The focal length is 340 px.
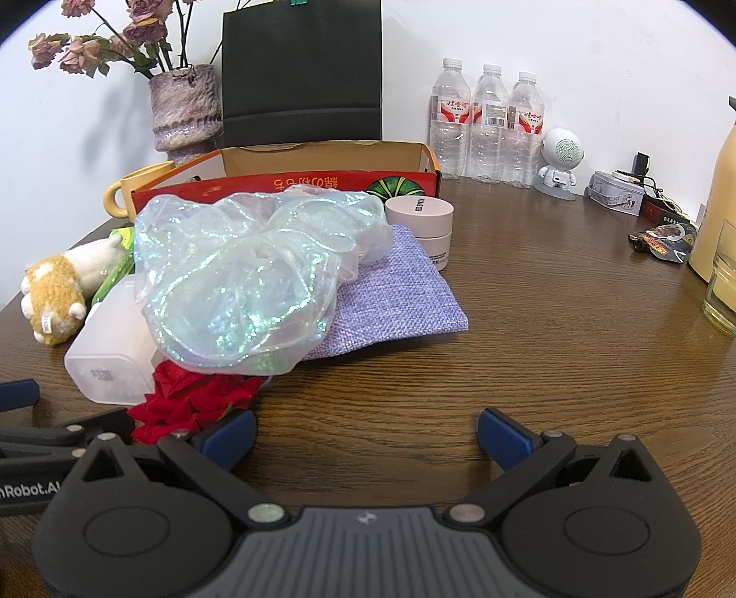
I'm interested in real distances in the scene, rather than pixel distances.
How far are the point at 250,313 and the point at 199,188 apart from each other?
0.762ft

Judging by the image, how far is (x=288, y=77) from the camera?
39.2 cm

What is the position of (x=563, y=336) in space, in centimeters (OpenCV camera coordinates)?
(13.2, 0.4, 20.6)

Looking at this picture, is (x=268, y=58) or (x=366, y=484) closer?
(x=366, y=484)

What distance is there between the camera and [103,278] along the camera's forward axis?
0.237m

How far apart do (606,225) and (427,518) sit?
21.72 inches

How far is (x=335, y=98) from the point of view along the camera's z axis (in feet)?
1.345

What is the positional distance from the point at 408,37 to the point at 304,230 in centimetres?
55.0

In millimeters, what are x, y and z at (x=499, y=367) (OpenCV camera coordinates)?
(74, 20, 184)

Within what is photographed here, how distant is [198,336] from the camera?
0.371 feet

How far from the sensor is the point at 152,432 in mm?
110

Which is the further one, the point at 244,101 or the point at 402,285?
the point at 244,101

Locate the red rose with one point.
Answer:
[193, 405]

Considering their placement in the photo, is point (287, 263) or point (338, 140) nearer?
point (287, 263)

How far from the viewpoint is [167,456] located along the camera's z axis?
0.070 meters

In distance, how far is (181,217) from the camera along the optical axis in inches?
5.66

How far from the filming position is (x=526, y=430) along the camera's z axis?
0.319 feet

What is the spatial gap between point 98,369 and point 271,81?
0.468 metres
